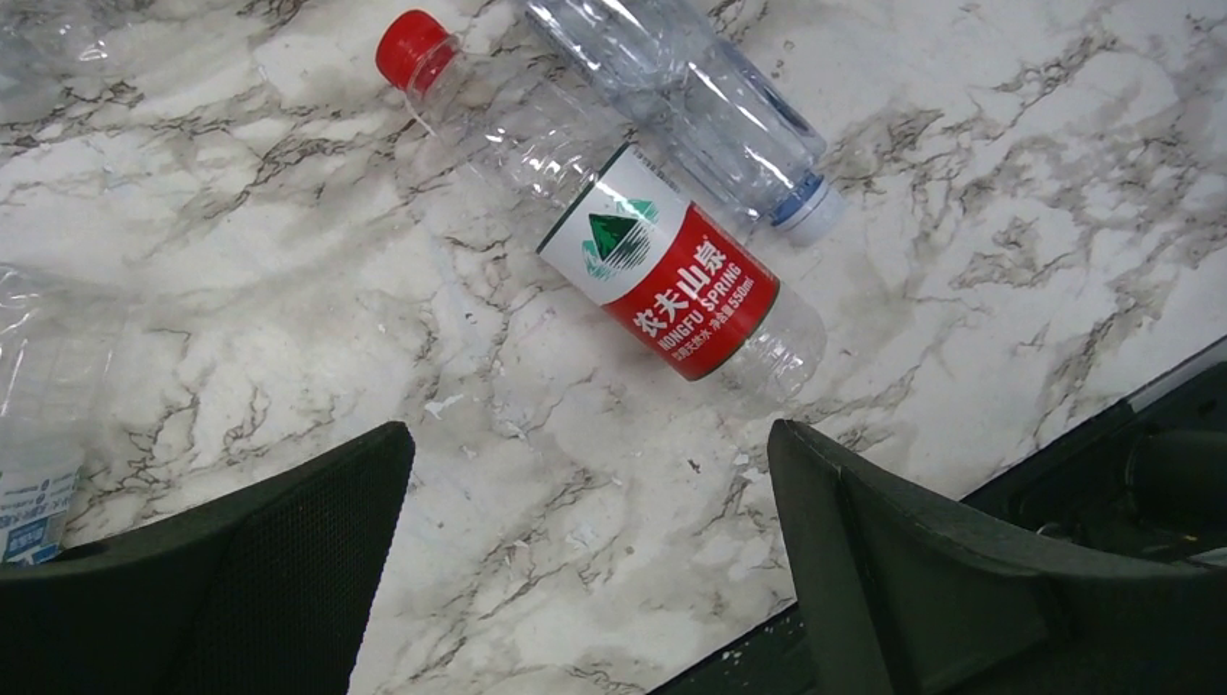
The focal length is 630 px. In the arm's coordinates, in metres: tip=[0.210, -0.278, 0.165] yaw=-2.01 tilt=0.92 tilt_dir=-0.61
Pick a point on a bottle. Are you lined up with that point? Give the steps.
Bottle: pixel (641, 249)
Where the gripper would land if lowered straight down: (529, 402)
Offset right in the picture ≈ 0.040 m
Offset up in the picture ≈ 0.064 m
Picture right, in the arm's axes = (cos(yaw), sin(yaw)) = (cos(-2.01), sin(-2.01)) = (-0.425, -0.905)
Picture up, in the arm's axes = (-sin(yaw), cos(yaw)) = (0.905, -0.425)
Move = offset right × picture right + offset up × picture up = 0.040 × (-0.425, -0.905) + 0.064 × (0.905, -0.425) = (0.041, -0.063) m
Goal = tip + move = (0.210, -0.278) + (0.041, -0.063) = (0.251, -0.341) m
Length of the move = √(0.041² + (-0.063)²) = 0.075 m
Lined up (within 0.02 m)? 0.075 ≥ 0.02, so no
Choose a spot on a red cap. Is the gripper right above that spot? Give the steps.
Red cap: pixel (411, 57)
Where the gripper would land if lowered straight down: (529, 402)
Offset right in the picture ≈ -0.052 m
Offset up in the picture ≈ 0.142 m
Picture right, in the arm's axes = (cos(yaw), sin(yaw)) = (cos(-2.01), sin(-2.01)) = (-0.425, -0.905)
Picture up, in the arm's axes = (-sin(yaw), cos(yaw)) = (0.905, -0.425)
Move = offset right × picture right + offset up × picture up = -0.052 × (-0.425, -0.905) + 0.142 × (0.905, -0.425) = (0.151, -0.013) m
Goal = tip + move = (0.210, -0.278) + (0.151, -0.013) = (0.361, -0.291) m
Length of the move = √(0.151² + (-0.013)²) = 0.152 m
Lined up (within 0.02 m)? 0.152 ≥ 0.02, so no
